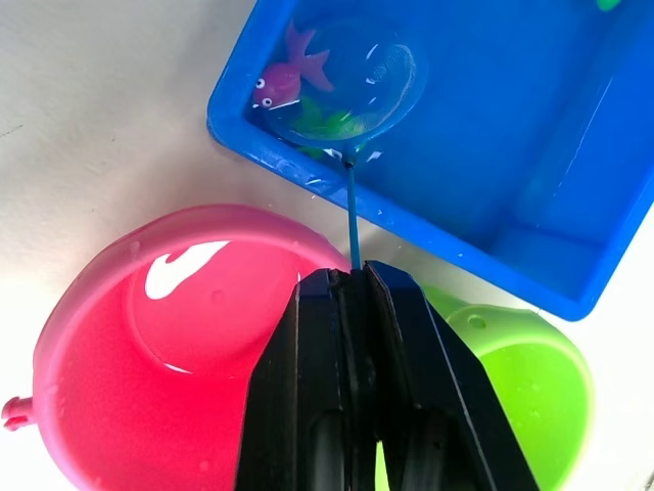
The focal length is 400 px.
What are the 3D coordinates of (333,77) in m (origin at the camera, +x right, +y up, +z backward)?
(0.003, 0.074, -0.179)

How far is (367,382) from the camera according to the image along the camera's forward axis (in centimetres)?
6.3

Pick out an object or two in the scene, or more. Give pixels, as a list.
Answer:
- net (353,86)

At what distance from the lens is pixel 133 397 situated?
166 mm

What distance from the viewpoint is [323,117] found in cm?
18.0

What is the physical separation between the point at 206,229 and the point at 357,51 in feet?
0.376

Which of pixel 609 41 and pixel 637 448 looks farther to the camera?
pixel 637 448

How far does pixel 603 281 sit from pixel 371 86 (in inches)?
5.47

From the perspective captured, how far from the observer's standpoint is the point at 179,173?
181 millimetres

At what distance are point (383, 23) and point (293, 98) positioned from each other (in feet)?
0.186

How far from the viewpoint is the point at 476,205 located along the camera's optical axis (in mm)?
223

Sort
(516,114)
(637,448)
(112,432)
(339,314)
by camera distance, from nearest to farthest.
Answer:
(339,314), (112,432), (516,114), (637,448)

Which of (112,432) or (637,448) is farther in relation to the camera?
(637,448)

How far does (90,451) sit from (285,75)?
0.157 metres

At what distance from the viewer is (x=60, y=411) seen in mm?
115

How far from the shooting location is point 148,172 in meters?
0.177

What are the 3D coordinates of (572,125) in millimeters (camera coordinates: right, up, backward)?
(136, 65, -219)

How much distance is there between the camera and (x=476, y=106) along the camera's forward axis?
0.686 feet
